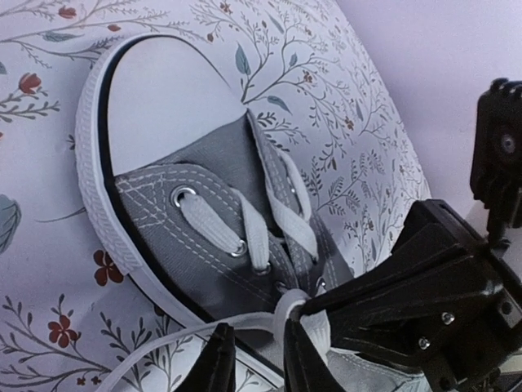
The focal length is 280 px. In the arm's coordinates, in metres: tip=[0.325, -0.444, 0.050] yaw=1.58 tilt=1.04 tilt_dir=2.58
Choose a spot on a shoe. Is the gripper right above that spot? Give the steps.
Shoe: pixel (200, 212)
Spot straight below the gripper: (238, 330)
Offset right in the picture ≈ -0.024 m
Offset up in the picture ≈ 0.043 m
Picture right, in the arm's axes = (cos(yaw), sin(yaw)) = (cos(1.58), sin(1.58)) = (-0.009, 1.000)
Picture up, in the arm's axes = (-sin(yaw), cos(yaw)) = (-1.000, -0.009)
Move = offset right × picture right + offset up × picture up = -0.024 × (-0.009, 1.000) + 0.043 × (-1.000, -0.009) = (-0.043, -0.024) m
Goal = tip + move = (0.325, -0.444) + (-0.043, -0.024) = (0.282, -0.468) m
Length of the move = √((-0.043)² + (-0.024)²) = 0.049 m
Lined up (within 0.02 m)? 0.049 ≥ 0.02, so no
